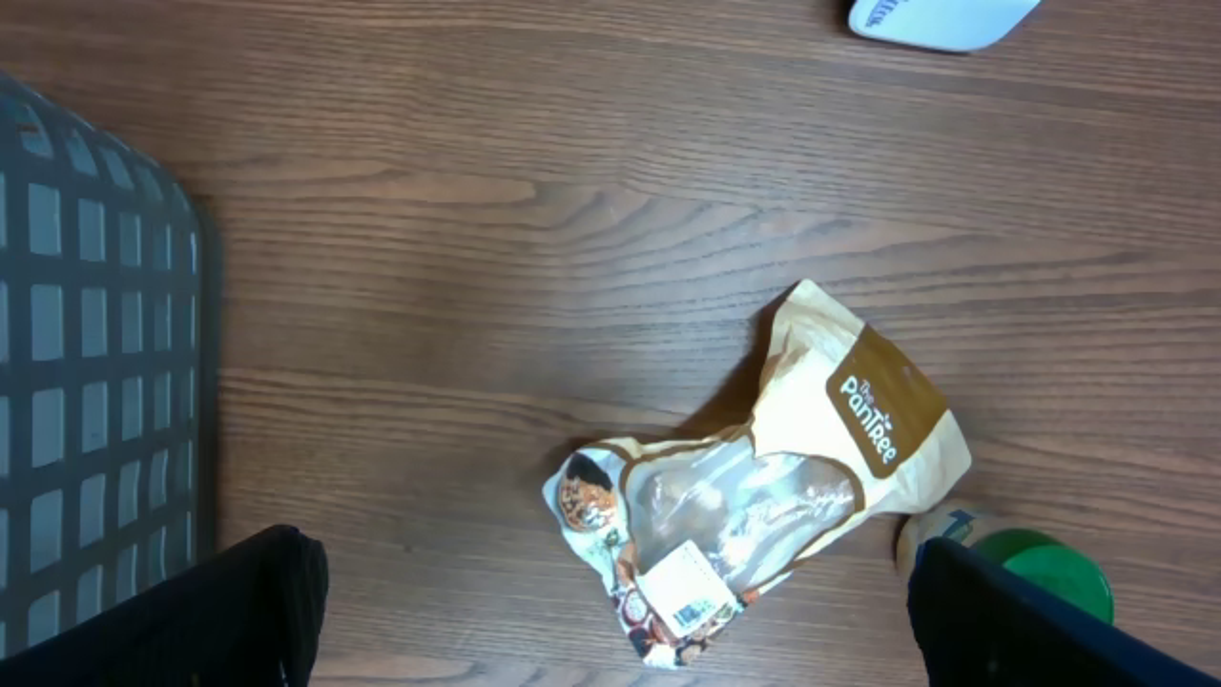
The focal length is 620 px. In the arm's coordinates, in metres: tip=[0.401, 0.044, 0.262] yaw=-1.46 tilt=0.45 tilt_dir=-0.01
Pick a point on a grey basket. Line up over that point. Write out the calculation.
Grey basket: pixel (96, 382)
Spot straight below the gripper: (585, 398)
Gap right in the picture: about -0.187 m
Gap up in the picture: about 0.017 m
Picture right, in the arm's axes = (cos(yaw), sin(yaw)) = (cos(-1.46), sin(-1.46)) = (0.111, -0.994)
Picture up, in the arm's axes = (-sin(yaw), cos(yaw)) = (0.994, 0.111)
Move = gap right * picture right + gap up * picture up = -0.187 * (0.111, -0.994) + 0.017 * (0.994, 0.111) = (-0.004, 0.188) m
Target = tip + move = (0.401, 0.044) + (-0.004, 0.188) = (0.397, 0.232) m
Distance to move = sqrt((-0.004)^2 + 0.188^2) = 0.188 m
Lined up before moving (within 0.02 m)? 0.188 >= 0.02, so no
